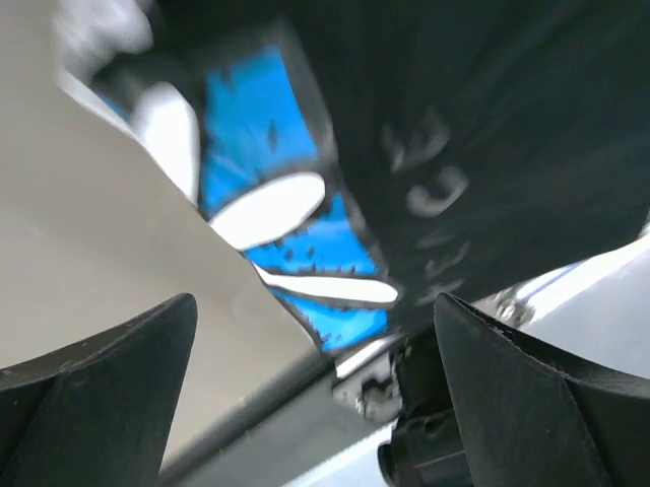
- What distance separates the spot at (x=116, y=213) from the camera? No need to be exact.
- About 27 cm.
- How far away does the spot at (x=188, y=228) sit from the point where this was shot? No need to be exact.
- About 28 cm.
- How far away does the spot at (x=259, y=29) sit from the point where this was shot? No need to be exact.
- About 15 cm.
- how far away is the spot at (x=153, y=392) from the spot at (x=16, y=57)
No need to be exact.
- About 20 cm.
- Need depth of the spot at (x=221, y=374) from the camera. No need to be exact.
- About 39 cm.
